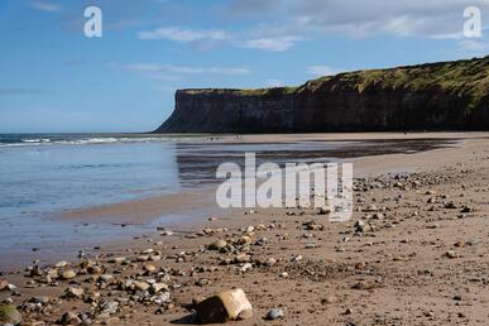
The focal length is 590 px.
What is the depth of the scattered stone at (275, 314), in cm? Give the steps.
Edges: (265, 316), (284, 314)
Real size ≈ 24.4 cm
Size in the image = √((284 - 265)² + (316 - 314)²) = 19 px
Depth = focal length × real size / size in the image = 590 × 24.4 / 19 = 757.7 cm
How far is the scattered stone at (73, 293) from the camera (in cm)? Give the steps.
Edges: (64, 291), (84, 293)
Real size ≈ 30.2 cm
Size in the image = √((84 - 64)² + (293 - 291)²) = 20 px
Depth = focal length × real size / size in the image = 590 × 30.2 / 20 = 890.9 cm
